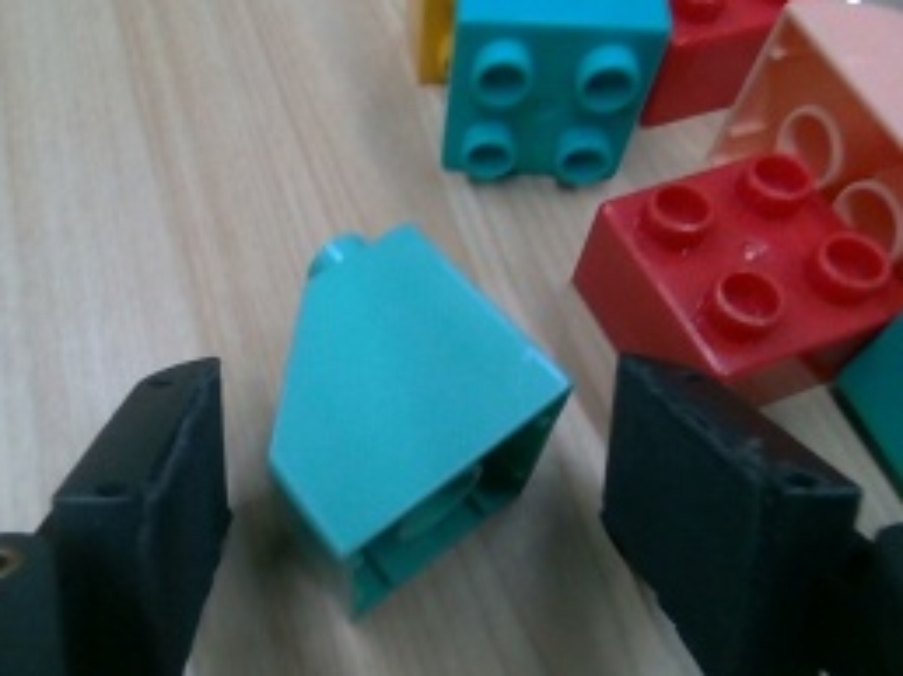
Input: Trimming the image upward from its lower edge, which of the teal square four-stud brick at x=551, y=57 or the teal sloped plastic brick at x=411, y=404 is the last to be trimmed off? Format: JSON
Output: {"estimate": "the teal square four-stud brick"}
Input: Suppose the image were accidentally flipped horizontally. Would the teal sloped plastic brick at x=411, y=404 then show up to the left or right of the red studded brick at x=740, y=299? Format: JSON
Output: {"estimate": "right"}
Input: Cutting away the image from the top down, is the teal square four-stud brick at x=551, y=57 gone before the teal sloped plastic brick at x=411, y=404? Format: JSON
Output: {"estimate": "yes"}
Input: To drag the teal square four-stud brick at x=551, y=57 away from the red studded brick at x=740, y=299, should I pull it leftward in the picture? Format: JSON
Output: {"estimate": "yes"}
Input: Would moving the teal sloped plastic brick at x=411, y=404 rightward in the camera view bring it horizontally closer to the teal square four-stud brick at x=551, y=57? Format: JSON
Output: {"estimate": "yes"}
